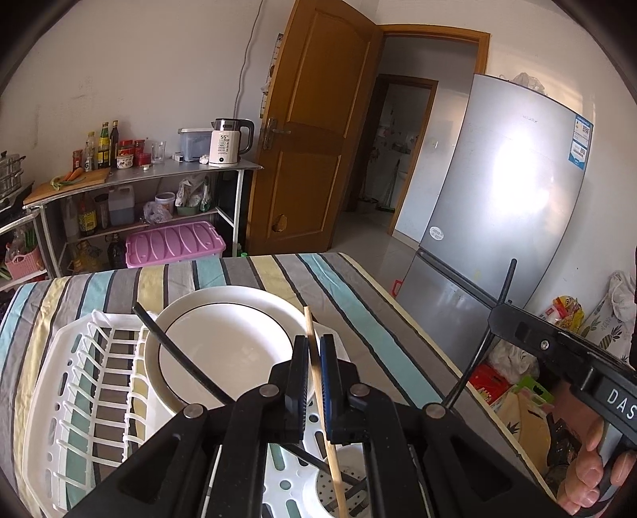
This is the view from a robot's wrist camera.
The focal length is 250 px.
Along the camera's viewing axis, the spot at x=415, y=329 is 38 cm out.
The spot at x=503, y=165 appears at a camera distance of 56 cm.
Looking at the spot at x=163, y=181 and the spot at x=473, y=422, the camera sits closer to the spot at x=473, y=422.
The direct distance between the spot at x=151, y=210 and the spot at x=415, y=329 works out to 138 cm.
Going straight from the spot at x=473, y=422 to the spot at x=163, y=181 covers 165 cm.
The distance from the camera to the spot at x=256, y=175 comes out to 124 cm.
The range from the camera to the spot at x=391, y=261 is 229 cm.
